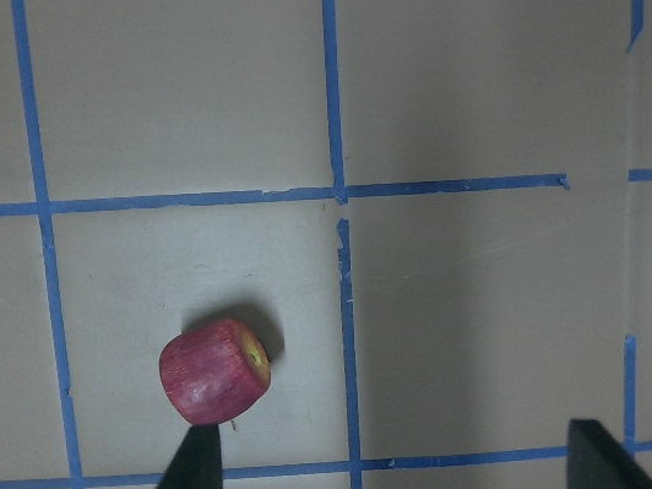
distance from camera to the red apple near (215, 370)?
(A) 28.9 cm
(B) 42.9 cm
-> B
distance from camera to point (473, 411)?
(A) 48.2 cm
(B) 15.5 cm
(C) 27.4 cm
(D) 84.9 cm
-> A
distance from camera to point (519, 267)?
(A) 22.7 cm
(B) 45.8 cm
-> B
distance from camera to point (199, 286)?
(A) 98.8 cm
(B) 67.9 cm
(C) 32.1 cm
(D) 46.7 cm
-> D
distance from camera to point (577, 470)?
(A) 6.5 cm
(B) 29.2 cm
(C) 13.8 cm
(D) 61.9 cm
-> C
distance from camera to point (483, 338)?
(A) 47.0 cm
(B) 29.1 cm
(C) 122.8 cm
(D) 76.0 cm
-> A
